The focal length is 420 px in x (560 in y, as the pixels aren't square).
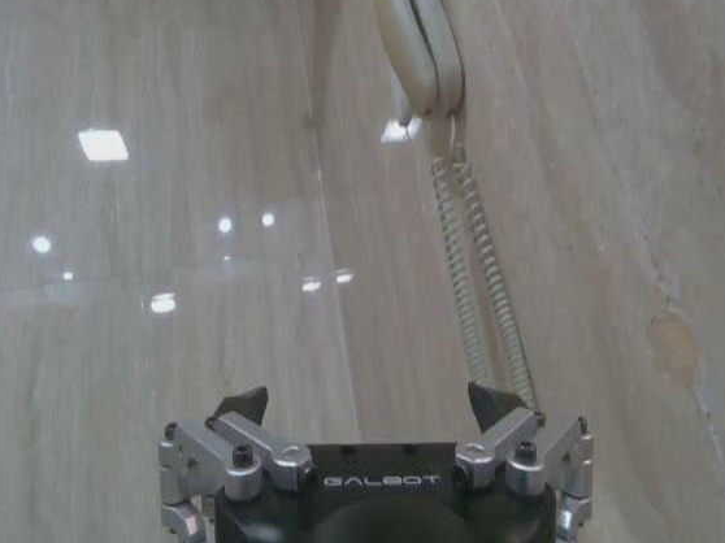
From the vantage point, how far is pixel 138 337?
973mm

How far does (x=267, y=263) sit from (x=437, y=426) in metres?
0.614

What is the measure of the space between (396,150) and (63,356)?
815 millimetres

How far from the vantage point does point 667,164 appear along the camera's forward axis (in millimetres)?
285

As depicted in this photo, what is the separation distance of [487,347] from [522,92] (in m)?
0.220

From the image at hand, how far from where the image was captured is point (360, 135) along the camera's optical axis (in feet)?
3.009

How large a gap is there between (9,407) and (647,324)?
3.697 ft

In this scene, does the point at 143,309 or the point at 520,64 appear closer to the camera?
the point at 520,64

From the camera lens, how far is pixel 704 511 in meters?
0.276

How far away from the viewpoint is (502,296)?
466 millimetres

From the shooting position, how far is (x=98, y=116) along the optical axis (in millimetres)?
1086

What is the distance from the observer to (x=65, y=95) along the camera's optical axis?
3.536 ft

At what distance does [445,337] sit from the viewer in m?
0.612

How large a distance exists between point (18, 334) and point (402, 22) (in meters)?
0.971

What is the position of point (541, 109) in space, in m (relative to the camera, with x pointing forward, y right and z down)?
(0.392, 0.165, -0.113)

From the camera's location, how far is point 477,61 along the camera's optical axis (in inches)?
18.62

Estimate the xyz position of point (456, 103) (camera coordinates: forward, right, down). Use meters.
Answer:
(0.505, 0.112, -0.151)

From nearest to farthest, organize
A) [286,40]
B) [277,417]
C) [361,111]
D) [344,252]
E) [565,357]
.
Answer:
1. [565,357]
2. [361,111]
3. [277,417]
4. [344,252]
5. [286,40]

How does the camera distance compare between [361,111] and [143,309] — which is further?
[143,309]

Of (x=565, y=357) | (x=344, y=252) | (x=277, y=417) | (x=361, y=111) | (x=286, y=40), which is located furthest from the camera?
(x=286, y=40)

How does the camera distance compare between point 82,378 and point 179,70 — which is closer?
point 82,378

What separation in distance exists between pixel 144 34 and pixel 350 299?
82.9 centimetres

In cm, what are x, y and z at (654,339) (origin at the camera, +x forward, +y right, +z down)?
(30.2, 20.8, 3.7)
